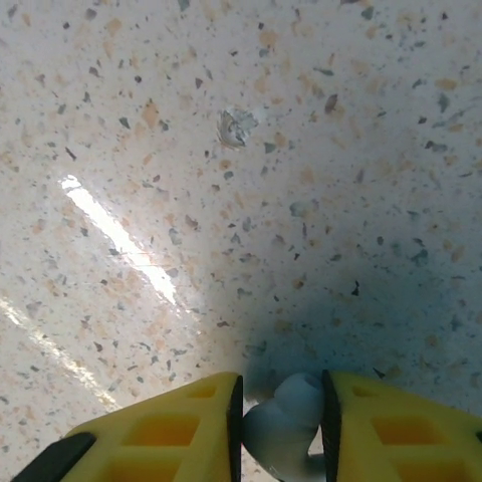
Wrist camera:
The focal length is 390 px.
Operator: my fingertips and the small pale earbud @ x=277, y=427: how far apart? Give it in m. Format: JSON
Robot: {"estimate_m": 0.011}
